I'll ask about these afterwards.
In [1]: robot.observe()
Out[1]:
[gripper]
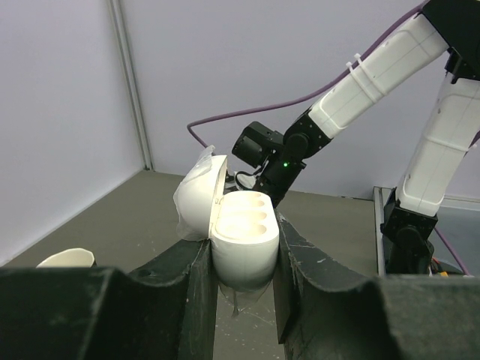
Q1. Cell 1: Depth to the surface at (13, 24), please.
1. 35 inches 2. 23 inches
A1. 2.

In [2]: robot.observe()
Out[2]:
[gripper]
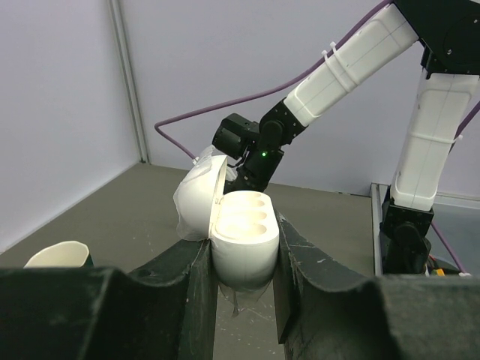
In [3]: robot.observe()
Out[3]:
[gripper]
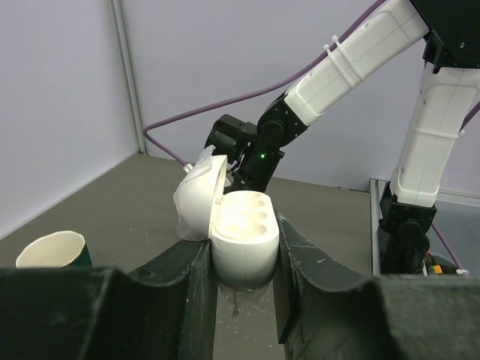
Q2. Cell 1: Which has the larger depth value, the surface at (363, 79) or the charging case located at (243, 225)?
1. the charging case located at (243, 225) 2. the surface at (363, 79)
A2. 2.

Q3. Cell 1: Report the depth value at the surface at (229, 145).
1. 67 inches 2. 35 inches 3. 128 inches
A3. 2.

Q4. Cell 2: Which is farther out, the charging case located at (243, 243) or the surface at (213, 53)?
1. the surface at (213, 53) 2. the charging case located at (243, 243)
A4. 1.

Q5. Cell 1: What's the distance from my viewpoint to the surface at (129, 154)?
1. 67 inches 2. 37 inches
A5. 2.

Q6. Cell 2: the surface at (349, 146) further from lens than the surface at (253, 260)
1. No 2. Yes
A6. 2.

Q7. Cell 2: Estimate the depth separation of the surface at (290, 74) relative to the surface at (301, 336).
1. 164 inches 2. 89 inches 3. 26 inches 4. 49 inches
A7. 3.

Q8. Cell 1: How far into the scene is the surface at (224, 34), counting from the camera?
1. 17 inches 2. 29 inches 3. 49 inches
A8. 2.

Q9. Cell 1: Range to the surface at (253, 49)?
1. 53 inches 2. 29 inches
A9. 2.

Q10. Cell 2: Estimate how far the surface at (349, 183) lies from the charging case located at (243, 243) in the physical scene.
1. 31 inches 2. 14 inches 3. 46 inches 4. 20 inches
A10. 1.

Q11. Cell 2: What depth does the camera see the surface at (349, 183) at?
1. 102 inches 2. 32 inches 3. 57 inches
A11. 2.

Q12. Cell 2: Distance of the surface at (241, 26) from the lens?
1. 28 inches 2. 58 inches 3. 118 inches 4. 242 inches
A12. 1.

